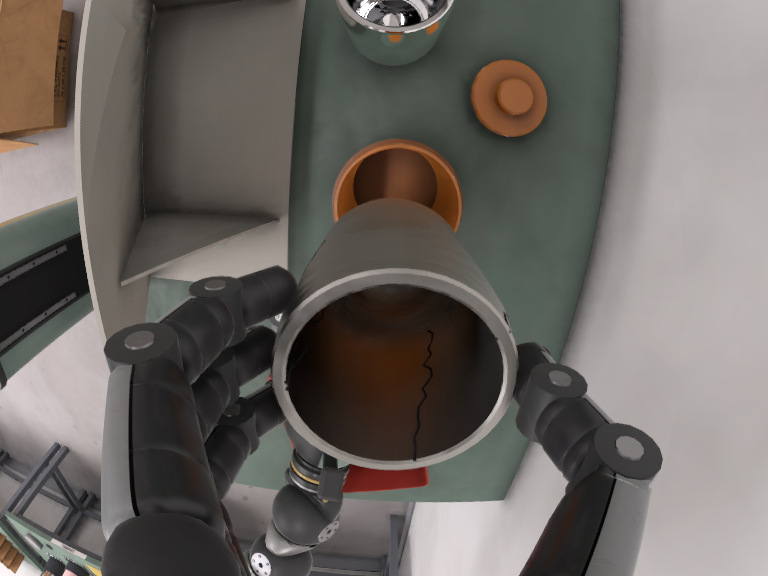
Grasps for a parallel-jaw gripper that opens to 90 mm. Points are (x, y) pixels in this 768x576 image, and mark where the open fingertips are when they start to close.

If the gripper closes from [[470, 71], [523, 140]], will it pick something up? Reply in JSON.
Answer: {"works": true}

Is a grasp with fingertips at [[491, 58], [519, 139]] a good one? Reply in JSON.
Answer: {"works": true}

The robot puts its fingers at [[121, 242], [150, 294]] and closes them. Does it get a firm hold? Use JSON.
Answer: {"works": true}

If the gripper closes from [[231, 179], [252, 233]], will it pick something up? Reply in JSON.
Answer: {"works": false, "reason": "misses"}

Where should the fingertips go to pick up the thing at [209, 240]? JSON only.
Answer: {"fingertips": [[130, 240], [143, 292]]}

